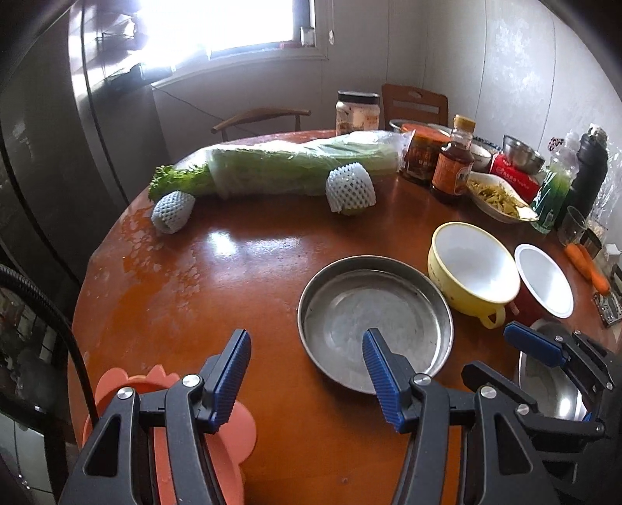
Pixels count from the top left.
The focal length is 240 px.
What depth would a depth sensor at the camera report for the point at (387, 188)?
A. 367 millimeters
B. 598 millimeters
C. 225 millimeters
A. 367 millimeters
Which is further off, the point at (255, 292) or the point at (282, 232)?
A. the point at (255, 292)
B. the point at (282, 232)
B. the point at (282, 232)
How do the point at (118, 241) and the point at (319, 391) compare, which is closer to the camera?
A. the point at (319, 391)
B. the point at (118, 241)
A. the point at (319, 391)
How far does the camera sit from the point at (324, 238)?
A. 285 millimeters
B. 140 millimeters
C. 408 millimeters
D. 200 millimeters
A. 285 millimeters
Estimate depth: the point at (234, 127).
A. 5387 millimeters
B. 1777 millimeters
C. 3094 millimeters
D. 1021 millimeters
D. 1021 millimeters
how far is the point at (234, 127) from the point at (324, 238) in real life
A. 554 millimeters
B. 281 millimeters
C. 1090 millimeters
C. 1090 millimeters
